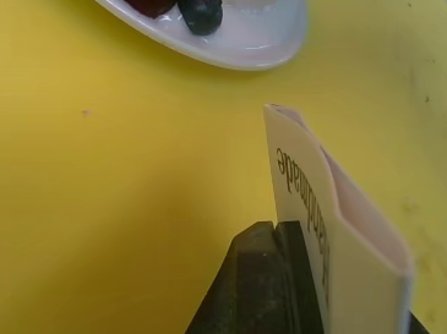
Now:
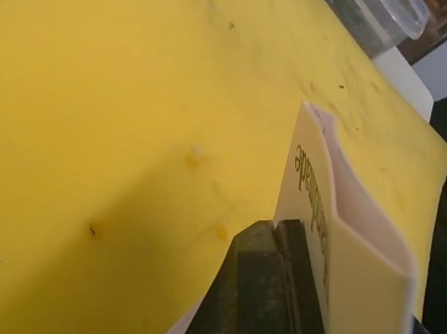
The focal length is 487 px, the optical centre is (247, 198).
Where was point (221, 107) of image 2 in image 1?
[422, 169]
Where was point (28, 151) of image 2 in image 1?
hidden
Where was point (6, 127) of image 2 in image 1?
hidden
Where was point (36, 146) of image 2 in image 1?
hidden
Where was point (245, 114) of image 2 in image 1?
[439, 176]
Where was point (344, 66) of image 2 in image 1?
out of view
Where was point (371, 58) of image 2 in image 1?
out of view
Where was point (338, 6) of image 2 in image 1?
out of view
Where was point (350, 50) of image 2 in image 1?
out of view
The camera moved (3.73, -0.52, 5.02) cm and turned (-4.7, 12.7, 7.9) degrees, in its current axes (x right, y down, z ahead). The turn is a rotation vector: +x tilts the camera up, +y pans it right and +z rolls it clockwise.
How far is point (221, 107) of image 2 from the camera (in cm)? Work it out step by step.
Same point in image 1: (422, 169)
Lens distortion: small
Without the rotation = (422, 169) rotated by (4.7, -12.7, -7.9) degrees = (301, 115)
Disparity in x = 301 - 221 = 80 px
Pixels from centre = 301 - 247 = 54 px
Depth = (focal length * move right - pixels from centre * move ahead) / disparity = (487 * 3.73 - 54 * 5.02) / 80 = (1816.51 - 271.08) / 80 = 1545.43 / 80 = 19.3 cm
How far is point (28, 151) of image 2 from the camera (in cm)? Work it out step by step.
Same point in image 1: hidden, so can't triangulate
Depth ~ 11.5 cm
